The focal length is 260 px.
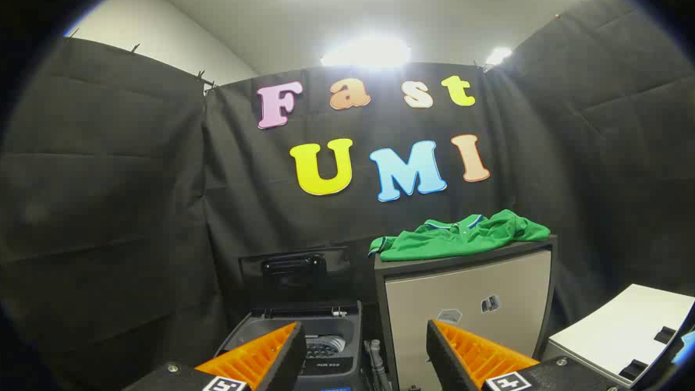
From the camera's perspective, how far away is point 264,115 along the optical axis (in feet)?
4.158

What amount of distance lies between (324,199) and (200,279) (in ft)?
2.413

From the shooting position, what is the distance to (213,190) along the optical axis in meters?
1.116

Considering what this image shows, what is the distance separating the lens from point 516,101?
43.92 inches

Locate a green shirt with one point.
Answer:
(462,234)

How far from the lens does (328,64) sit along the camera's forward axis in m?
1.392

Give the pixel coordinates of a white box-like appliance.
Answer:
[624, 333]

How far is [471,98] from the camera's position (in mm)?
1327

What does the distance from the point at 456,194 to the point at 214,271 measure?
49.47 inches

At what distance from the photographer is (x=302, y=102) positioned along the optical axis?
1311 millimetres

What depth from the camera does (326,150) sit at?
4.236 ft

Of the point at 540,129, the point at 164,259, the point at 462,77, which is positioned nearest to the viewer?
the point at 164,259

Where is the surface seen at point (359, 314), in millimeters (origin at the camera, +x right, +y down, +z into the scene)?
(30, 386, 649)

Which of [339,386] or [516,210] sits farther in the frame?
[516,210]

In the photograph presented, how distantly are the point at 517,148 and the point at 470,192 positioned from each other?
1.313 feet

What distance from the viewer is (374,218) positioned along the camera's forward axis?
1.222 meters

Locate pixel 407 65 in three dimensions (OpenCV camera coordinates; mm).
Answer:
(356, -964, 1399)

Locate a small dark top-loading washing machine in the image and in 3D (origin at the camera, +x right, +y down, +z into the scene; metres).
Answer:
(320, 380), at (-0.074, 0.471, 0.427)

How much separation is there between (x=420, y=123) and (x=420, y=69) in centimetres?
48.8

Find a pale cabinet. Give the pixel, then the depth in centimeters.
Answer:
[468, 318], 41.1 centimeters

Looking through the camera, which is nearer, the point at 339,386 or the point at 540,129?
the point at 339,386
